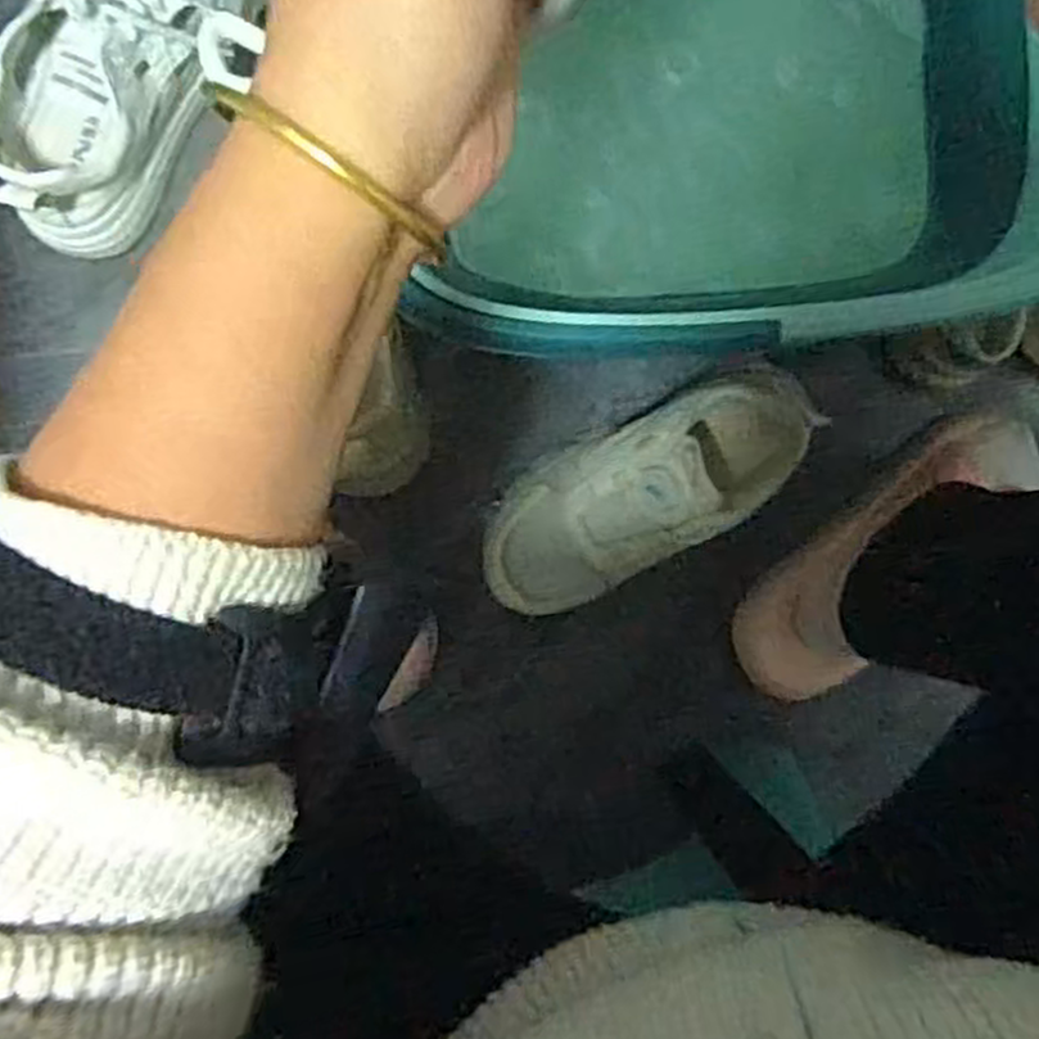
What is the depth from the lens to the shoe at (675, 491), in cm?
68.4
